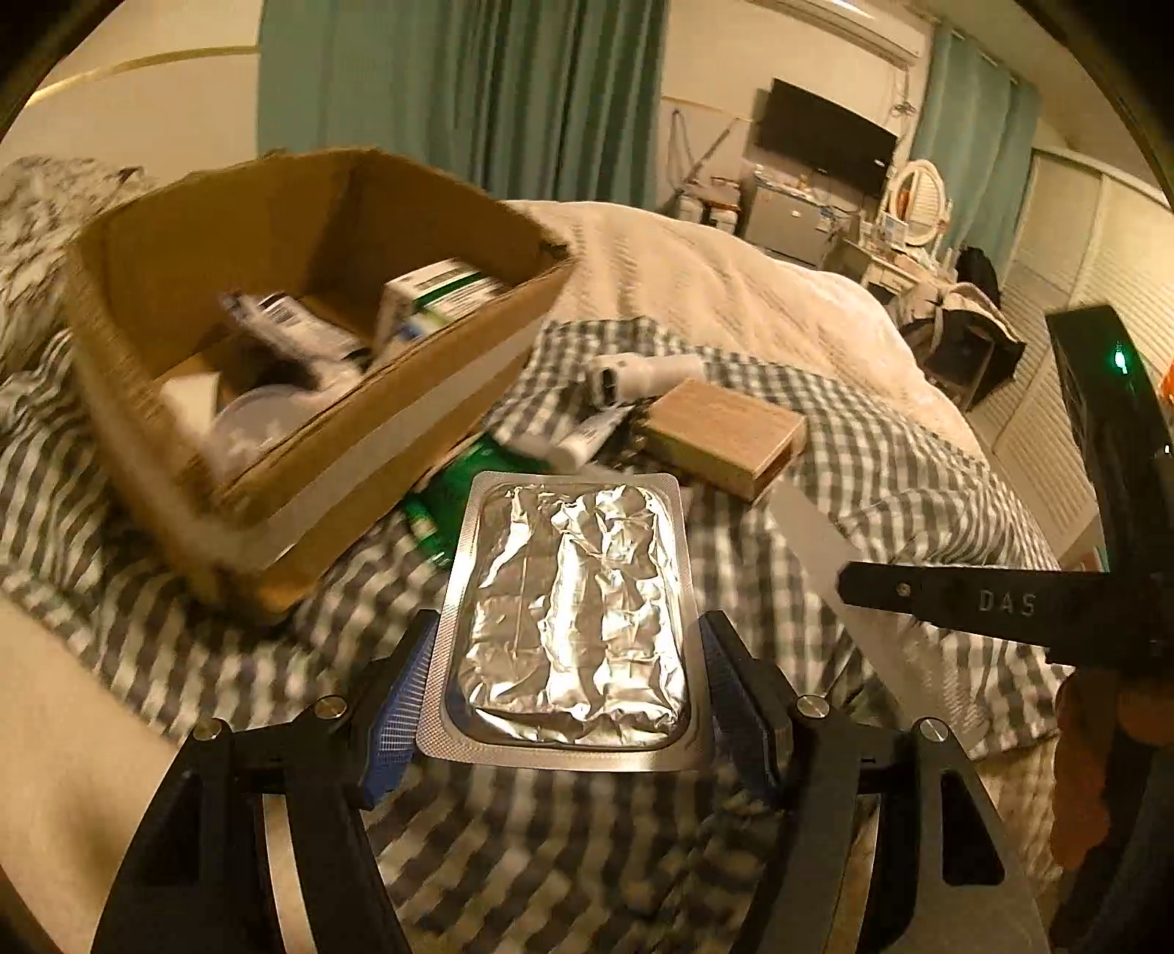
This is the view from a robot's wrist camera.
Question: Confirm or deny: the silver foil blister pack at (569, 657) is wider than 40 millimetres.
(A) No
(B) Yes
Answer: B

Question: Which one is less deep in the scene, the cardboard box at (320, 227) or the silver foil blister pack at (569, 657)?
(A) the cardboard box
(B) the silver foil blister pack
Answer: B

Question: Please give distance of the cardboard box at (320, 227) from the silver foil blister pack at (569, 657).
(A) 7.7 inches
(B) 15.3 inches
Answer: B

